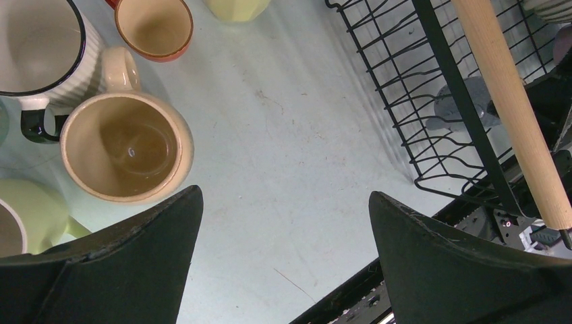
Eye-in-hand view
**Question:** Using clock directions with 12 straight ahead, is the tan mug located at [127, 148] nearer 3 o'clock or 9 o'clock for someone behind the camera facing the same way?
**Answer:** 9 o'clock

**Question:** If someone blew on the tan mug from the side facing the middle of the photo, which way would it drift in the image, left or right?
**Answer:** left

